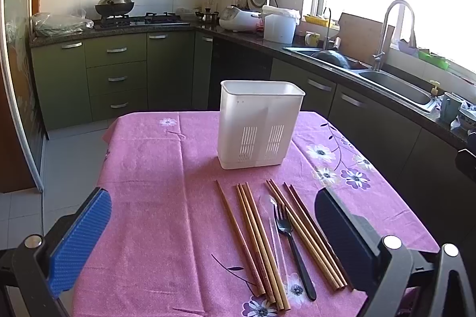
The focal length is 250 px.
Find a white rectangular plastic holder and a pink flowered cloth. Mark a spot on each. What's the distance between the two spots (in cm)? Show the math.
White rectangular plastic holder: pixel (259, 111), depth: about 40.3 cm
Pink flowered cloth: pixel (164, 303), depth: about 22.5 cm
Gap across the image: about 26.4 cm
Depth gap = 40.3 - 22.5 = 17.8 cm
Total distance = sqrt(gap across the image^2 + depth gap^2) = sqrt(26.4^2 + 17.8^2) = 31.8 cm
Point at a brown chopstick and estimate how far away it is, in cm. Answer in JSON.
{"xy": [230, 216], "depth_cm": 35.6}
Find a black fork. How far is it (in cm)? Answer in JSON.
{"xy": [284, 225], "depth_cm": 34.1}
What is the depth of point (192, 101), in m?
2.162
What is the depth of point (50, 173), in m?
1.325
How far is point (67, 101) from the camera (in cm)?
159.5
